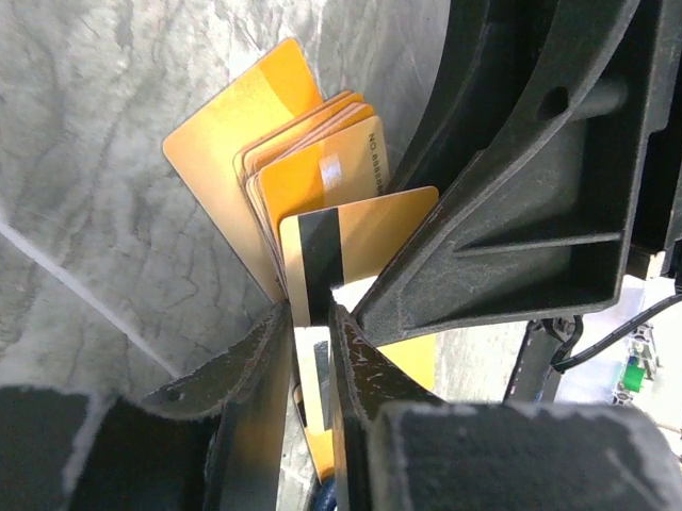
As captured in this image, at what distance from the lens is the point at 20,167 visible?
90 millimetres

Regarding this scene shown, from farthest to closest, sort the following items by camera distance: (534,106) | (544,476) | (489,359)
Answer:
(489,359)
(534,106)
(544,476)

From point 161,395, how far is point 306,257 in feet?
0.239

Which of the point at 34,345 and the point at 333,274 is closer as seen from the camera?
the point at 34,345

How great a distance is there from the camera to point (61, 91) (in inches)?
3.66

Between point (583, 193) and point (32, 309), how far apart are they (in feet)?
0.487

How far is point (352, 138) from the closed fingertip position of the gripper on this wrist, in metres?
0.058

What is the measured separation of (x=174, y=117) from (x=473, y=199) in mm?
80

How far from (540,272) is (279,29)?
108 millimetres

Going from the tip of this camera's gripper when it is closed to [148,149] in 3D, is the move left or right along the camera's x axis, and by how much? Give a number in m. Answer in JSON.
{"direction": "left", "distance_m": 0.036}

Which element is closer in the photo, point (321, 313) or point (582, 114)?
point (582, 114)

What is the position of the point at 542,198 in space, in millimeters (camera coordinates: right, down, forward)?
(59, -17, 137)

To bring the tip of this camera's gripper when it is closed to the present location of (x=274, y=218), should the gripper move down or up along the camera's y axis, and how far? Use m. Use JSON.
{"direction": "up", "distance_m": 0.029}

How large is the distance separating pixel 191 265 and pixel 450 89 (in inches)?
3.84

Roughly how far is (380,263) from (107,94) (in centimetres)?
9.0

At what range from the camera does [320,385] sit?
163 mm

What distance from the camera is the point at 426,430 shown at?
0.106 feet

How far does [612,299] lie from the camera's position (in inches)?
5.53

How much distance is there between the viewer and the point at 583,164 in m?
0.136

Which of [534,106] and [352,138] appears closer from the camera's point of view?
[534,106]

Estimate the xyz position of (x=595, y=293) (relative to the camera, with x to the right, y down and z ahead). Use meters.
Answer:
(0.079, 0.012, 0.144)

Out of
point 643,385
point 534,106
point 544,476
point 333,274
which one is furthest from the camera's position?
point 643,385

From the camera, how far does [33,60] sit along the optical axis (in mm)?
89

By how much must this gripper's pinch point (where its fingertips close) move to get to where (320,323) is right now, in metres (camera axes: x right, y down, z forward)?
(0.003, 0.004, 0.002)

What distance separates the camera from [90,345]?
10.7cm

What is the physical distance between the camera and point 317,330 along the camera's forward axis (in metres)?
0.152

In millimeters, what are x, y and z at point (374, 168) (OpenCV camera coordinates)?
(11, -30, 157)
